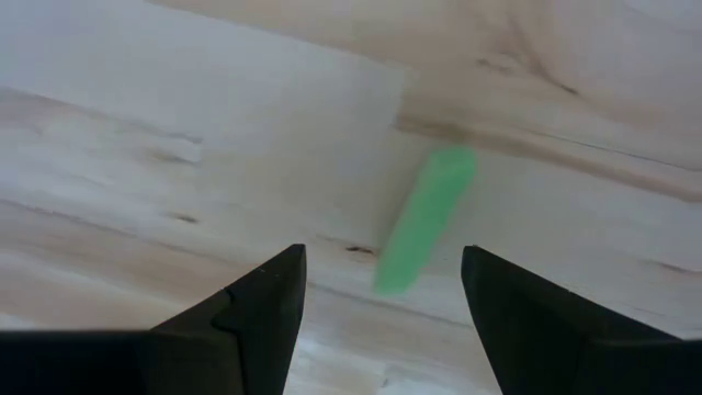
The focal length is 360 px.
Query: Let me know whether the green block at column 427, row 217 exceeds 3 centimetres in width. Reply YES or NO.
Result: NO
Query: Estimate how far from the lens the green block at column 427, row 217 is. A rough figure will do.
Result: Somewhere near 14 centimetres.
